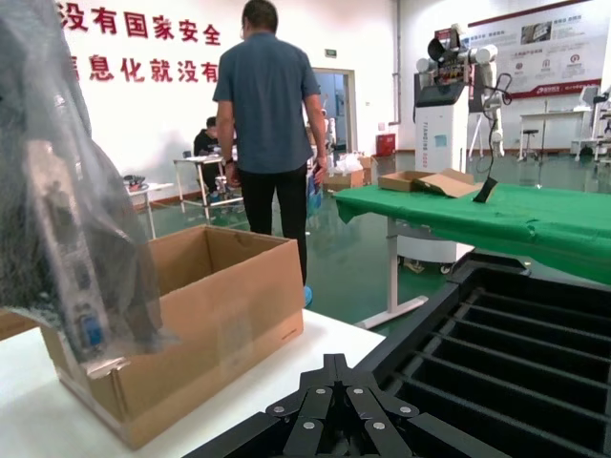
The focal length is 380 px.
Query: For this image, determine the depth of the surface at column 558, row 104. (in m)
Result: I'd say 5.34 meters.
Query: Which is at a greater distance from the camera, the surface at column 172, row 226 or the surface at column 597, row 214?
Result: It's the surface at column 172, row 226.
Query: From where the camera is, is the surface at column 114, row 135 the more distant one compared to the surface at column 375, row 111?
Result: Nope.
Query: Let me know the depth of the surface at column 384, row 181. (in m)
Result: Somewhere near 1.71 meters.
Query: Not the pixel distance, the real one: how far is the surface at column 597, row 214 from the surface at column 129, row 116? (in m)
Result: Roughly 4.90 meters in a straight line.
